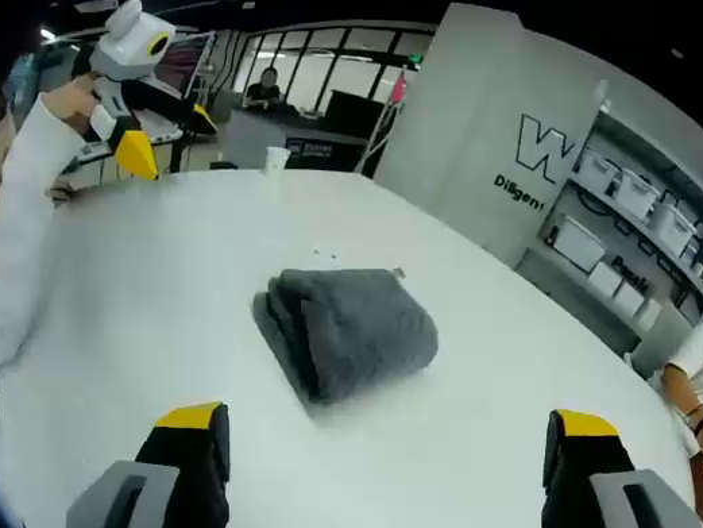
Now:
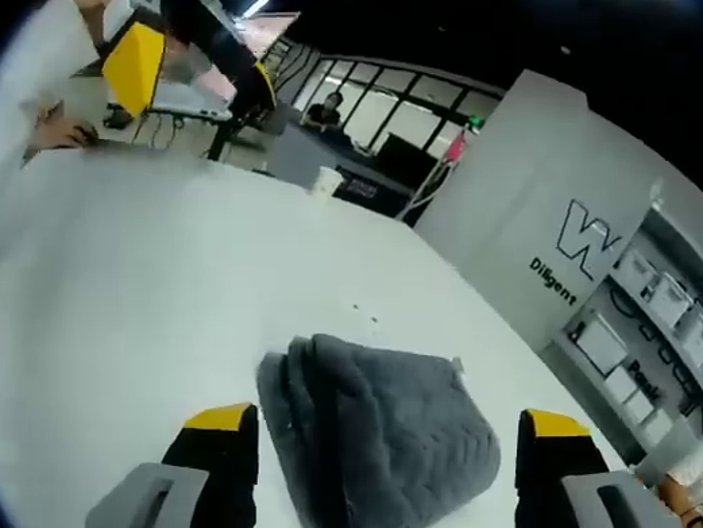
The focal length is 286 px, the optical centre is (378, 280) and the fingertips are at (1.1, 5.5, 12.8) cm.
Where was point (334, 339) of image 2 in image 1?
[295, 271]
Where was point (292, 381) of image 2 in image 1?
[274, 305]
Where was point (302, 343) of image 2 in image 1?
[276, 280]
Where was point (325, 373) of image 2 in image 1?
[291, 292]
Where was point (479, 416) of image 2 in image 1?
[414, 303]
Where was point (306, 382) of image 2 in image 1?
[283, 303]
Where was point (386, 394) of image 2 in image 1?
[336, 298]
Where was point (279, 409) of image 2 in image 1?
[270, 324]
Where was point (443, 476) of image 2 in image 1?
[384, 343]
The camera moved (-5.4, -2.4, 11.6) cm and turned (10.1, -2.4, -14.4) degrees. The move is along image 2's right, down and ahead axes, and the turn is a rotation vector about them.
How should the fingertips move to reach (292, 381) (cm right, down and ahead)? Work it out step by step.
Same point in image 1: (274, 305)
Lens distortion: too large to triangulate
Estimated depth ≈ 21.2 cm
Right of the camera ≈ -6.9 cm
Down from the camera ≈ 8.1 cm
Offset = (right, down, depth) - fingertips = (-6.9, 8.1, 21.2) - (1.1, 5.5, 12.8) = (-8.0, 2.6, 8.4) cm
Would closing now pinch that exact spot? no
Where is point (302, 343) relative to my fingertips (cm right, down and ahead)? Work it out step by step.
Same point in image 1: (276, 280)
Lens distortion: too large to triangulate
Estimated depth ≈ 24.1 cm
Right of the camera ≈ -6.6 cm
Down from the camera ≈ 5.5 cm
Offset = (right, down, depth) - fingertips = (-6.6, 5.5, 24.1) - (1.1, 5.5, 12.8) = (-7.7, 0.0, 11.3) cm
Would closing now pinch that exact spot? no
